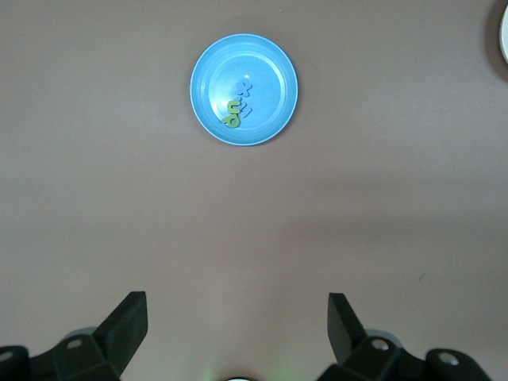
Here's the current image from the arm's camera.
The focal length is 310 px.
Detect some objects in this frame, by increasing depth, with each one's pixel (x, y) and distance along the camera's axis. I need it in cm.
blue plate: [244, 87], 58.3 cm
green letter: [231, 104], 58.7 cm
green letter: [232, 121], 59.1 cm

